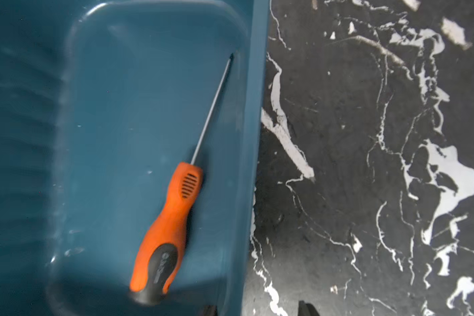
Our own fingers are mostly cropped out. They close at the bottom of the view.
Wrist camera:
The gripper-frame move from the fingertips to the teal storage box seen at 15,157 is 16.2 centimeters left, 3.8 centimeters up and 7.7 centimeters forward.
